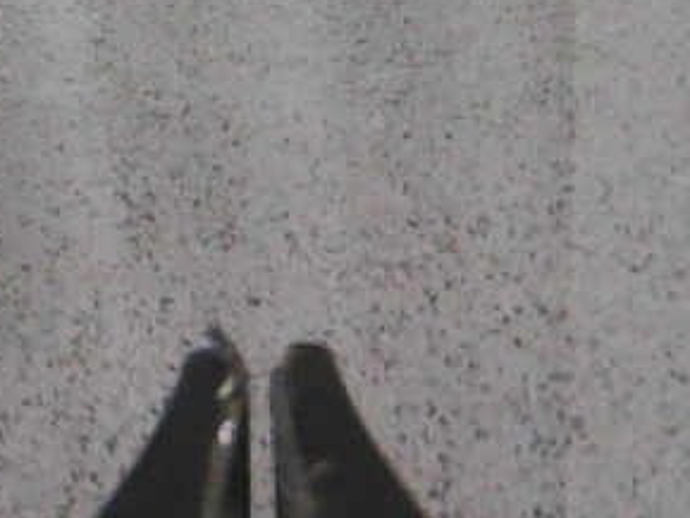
Assess if pixel (629, 153) is at a larger distance from the camera than pixel (130, 84). (yes/no) No
Assess if pixel (435, 330) is at a larger distance from the camera than pixel (395, 165). (yes/no) No
Assess if pixel (493, 476) is at a larger distance from the camera than pixel (345, 213). (yes/no) No
Range to pixel (25, 471), in inches? 9 in
Tell me how far it is between pixel (629, 153) and pixel (395, 165). Measure in inches. 2 in
